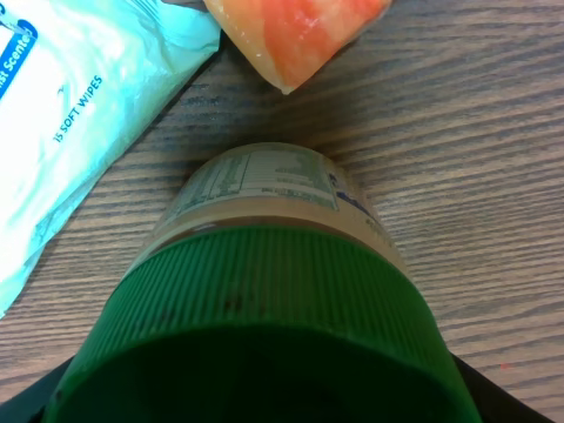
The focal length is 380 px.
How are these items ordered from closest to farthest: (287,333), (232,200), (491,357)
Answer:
(287,333)
(232,200)
(491,357)

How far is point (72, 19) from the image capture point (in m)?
0.09

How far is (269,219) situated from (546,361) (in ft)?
0.50

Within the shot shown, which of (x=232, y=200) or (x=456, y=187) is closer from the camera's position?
(x=232, y=200)

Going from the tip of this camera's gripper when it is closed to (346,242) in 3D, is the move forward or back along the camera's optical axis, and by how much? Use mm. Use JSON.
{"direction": "back", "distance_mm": 28}

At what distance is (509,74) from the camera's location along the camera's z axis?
113 mm

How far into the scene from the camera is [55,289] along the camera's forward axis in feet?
0.47

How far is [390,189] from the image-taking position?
0.13 meters

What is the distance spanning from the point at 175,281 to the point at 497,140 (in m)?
0.11

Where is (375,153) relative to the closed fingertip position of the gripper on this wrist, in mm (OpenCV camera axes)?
(32, -53, 27)

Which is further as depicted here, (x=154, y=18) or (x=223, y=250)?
(x=154, y=18)

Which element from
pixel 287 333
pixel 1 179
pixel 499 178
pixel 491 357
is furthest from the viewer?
pixel 491 357

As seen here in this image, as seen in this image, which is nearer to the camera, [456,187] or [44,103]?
[44,103]

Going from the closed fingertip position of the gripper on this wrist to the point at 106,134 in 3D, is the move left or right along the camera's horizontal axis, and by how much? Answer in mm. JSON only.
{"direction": "left", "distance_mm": 44}

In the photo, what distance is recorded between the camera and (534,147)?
121 mm

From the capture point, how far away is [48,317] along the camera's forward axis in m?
0.15

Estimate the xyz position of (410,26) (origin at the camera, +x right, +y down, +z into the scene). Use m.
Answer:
(0.036, -0.052, 0.107)

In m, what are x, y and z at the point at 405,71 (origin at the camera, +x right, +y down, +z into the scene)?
(0.036, -0.041, 0.112)

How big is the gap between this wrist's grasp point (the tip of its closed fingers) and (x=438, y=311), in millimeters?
82

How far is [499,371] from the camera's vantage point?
0.522 ft

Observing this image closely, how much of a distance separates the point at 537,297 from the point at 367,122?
95mm

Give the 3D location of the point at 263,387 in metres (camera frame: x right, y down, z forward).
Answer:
(-0.002, 0.023, 0.049)

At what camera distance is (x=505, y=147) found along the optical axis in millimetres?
121

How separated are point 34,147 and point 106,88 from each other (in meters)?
0.03

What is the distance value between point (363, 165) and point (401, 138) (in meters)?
0.01

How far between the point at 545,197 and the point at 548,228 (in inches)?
0.47

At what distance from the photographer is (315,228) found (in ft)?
0.22
